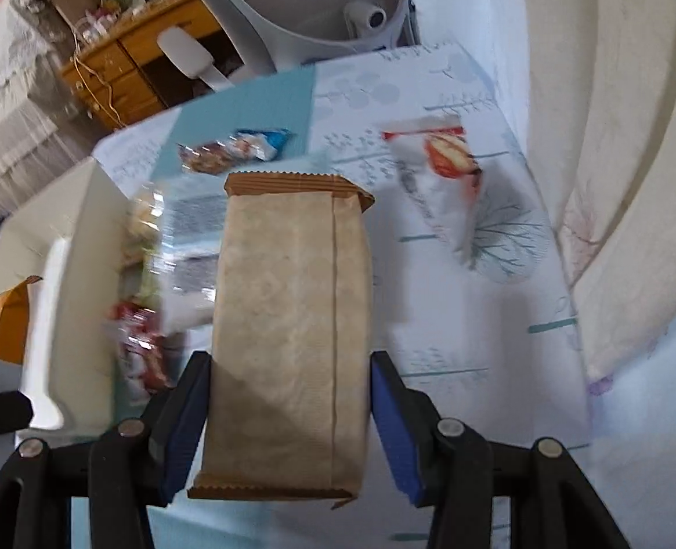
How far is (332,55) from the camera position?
54.7cm

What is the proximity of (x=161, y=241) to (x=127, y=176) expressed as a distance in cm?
29.2

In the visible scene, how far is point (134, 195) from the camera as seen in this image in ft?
1.27

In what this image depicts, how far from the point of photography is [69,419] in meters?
0.21

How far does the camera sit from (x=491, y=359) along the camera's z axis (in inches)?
9.28

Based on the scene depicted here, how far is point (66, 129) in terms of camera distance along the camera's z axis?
110.9 cm

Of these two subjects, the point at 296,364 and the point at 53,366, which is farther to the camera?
the point at 53,366

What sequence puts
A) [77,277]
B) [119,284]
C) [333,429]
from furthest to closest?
[119,284], [77,277], [333,429]

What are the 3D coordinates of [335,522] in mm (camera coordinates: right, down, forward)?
(4, 174, 206)

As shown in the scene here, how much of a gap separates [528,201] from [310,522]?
31.4 cm

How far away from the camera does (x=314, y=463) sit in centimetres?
10.2

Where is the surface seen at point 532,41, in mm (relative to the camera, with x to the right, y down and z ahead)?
(148, -163, 187)

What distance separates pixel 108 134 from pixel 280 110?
1397 mm

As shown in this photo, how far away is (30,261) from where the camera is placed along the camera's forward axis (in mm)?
401

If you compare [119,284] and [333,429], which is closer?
[333,429]

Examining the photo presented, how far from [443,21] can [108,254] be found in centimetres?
53.1

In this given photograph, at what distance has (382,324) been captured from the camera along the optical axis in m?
0.27

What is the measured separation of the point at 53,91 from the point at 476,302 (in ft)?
5.59

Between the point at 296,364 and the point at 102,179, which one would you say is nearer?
the point at 296,364

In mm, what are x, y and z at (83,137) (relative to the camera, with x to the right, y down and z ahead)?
(-1117, -617, 1200)

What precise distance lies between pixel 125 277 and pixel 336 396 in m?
0.33

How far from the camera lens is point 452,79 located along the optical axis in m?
0.38

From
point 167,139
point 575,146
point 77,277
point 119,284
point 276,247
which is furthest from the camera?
point 167,139
